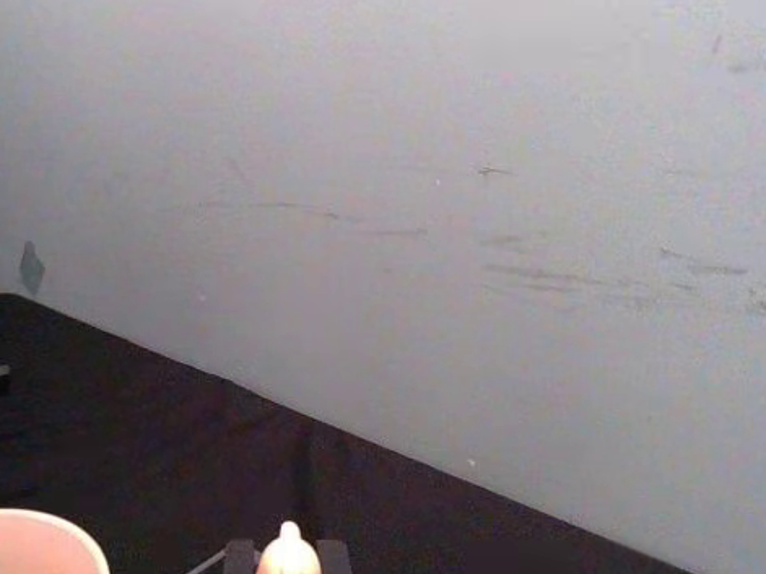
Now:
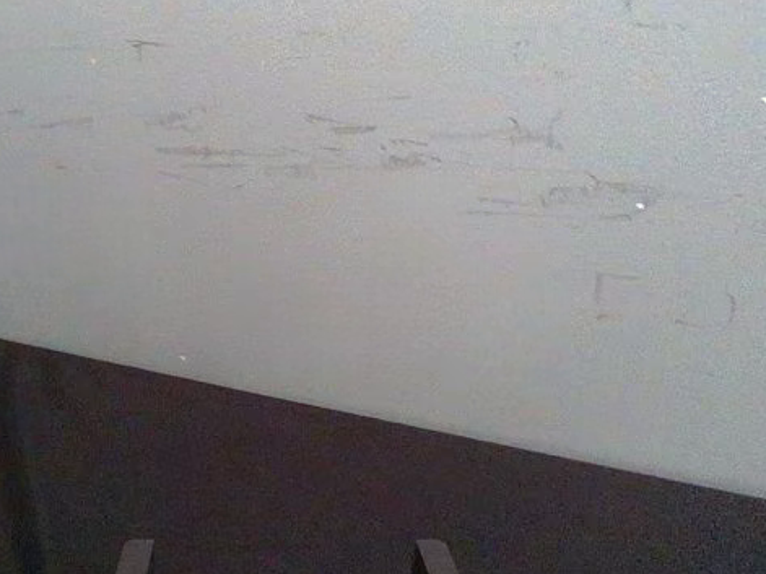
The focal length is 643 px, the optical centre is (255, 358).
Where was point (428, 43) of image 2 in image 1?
out of view
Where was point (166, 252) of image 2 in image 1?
[476, 360]
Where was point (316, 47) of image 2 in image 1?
[683, 187]
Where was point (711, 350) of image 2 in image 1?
out of view
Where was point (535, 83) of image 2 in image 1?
out of view
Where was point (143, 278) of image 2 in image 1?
[447, 381]
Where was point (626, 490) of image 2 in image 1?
out of view
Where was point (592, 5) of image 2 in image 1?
out of view
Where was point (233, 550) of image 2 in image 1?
out of view
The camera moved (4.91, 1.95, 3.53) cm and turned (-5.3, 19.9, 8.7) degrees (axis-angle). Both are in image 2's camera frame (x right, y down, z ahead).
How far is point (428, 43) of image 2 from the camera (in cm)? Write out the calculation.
Same point in image 1: out of view, so can't triangulate
Depth ≈ 31.8 cm
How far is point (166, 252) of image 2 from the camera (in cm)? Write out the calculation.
Same point in image 1: (476, 360)
Lens distortion: small
With the camera's turn undone = (476, 360) rotated by (5.3, -19.9, -8.7) degrees = (239, 286)
Parallax in x = 239 − 166 = 73 px
Pixels from centre = 239 − 255 = -16 px
Depth = (focal length × move right − pixels from centre × move ahead) / parallax = (643 × 4.91 − (-16) × 3.53) / 73 = (3157.13 − (-56.48)) / 73 = 3213.61 / 73 = 44.0 cm
